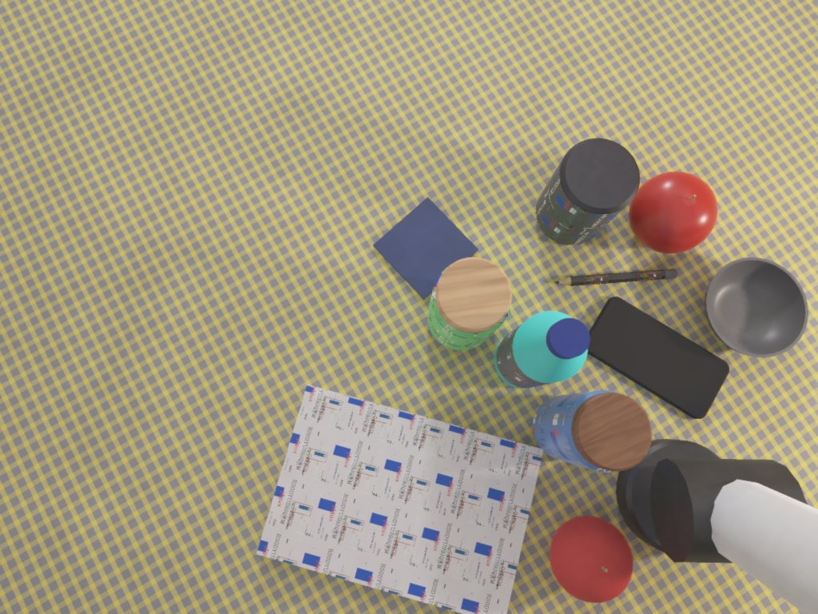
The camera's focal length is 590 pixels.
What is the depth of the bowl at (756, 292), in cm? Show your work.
Actual size ~ 10.2 cm
Edges: (756, 257), (756, 356)
Apparent size = 356 - 257 = 99 px
Distance from the camera = focal length * actual size / apparent size = 590 * 10.2 / 99 = 60.8 cm
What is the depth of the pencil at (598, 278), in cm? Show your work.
Actual size ~ 12.8 cm
Edges: (555, 282), (676, 273)
Apparent size = sqrt((676 - 555)**2 + (282 - 273)**2) = 121 px
Distance from the camera = focal length * actual size / apparent size = 590 * 12.8 / 121 = 62.4 cm
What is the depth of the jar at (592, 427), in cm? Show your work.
Actual size ~ 6.0 cm
Edges: (592, 391), (592, 468)
Apparent size = 468 - 391 = 77 px
Distance from the camera = focal length * actual size / apparent size = 590 * 6.0 / 77 = 46.0 cm
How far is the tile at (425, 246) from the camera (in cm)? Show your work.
Actual size ~ 8.0 cm
Edges: (398, 273), (452, 222)
Apparent size = sqrt((452 - 398)**2 + (273 - 222)**2) = 74 px
Distance from the camera = focal length * actual size / apparent size = 590 * 8.0 / 74 = 63.8 cm
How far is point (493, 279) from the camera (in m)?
0.503
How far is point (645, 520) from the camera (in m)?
0.559
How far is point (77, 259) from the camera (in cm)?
63.6
